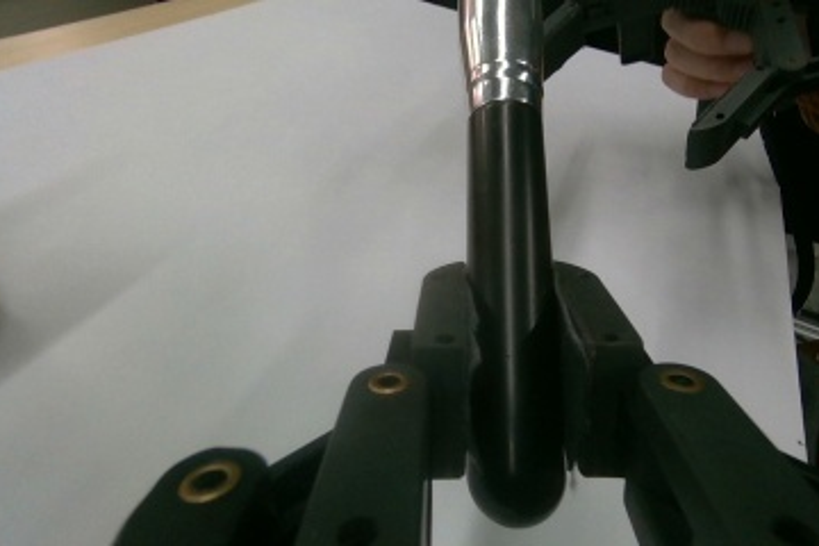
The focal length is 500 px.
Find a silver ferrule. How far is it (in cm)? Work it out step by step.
Position in the image: (501, 23)
Endpoints: (465, 55), (542, 55)
Size in the image = 542 − 465 = 77 px
True size ≈ 1.7 cm
Distance from the camera = focal length × true size / size in the image = 500 × 1.7 / 77 = 11.0 cm
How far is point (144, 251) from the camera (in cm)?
22.5
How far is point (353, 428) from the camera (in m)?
0.06
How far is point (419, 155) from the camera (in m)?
0.32
